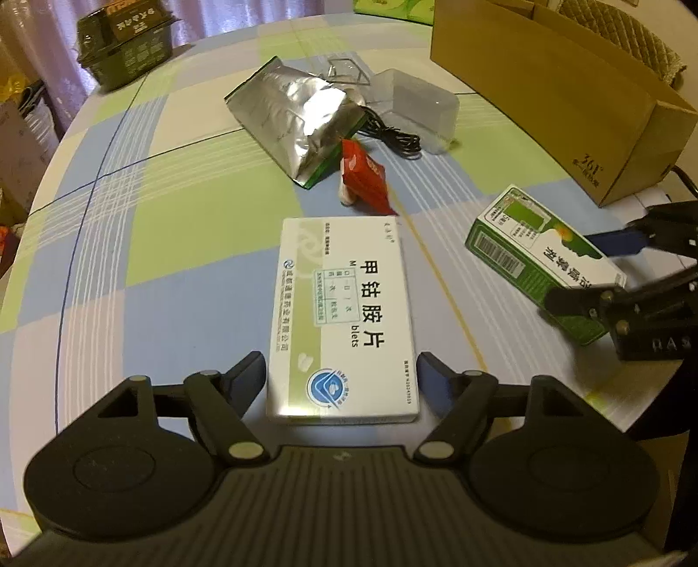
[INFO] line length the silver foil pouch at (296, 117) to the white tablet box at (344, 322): 180mm
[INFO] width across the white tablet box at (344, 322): 66mm
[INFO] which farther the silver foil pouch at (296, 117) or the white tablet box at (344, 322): The silver foil pouch
